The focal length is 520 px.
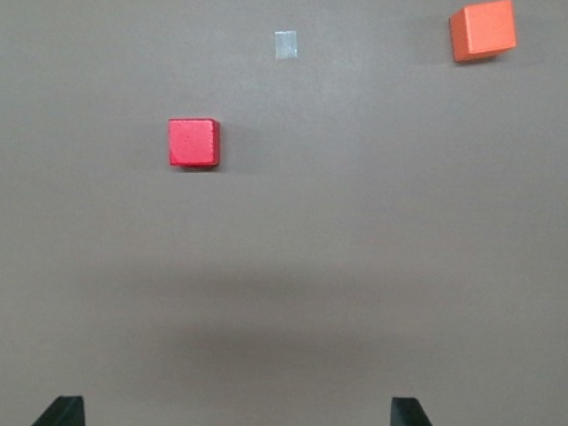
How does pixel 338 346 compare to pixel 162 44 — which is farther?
pixel 338 346

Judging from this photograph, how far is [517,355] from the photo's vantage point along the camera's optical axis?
24.63 inches

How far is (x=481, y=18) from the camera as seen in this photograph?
21.03 inches

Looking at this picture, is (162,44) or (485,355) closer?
(162,44)

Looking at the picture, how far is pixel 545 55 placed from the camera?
0.584 metres

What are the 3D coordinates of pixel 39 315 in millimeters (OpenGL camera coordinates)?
(-298, -125, -622)

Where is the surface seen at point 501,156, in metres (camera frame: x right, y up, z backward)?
(0.249, 0.065, -0.598)

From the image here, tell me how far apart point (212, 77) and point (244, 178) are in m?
0.121

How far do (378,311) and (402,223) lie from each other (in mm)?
109

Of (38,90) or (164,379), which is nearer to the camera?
(38,90)

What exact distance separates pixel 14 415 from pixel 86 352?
0.420 feet

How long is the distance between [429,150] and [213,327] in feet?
1.074

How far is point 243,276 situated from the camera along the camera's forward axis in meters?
0.615

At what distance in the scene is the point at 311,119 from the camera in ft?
1.946

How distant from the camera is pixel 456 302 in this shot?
618 mm

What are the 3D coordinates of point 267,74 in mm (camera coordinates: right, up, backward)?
(-19, 157, -587)

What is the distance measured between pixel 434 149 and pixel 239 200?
9.13 inches

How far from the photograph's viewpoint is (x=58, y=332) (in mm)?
624

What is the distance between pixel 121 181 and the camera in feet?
1.975

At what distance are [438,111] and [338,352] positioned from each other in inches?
12.04

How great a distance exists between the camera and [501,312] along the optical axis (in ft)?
2.033
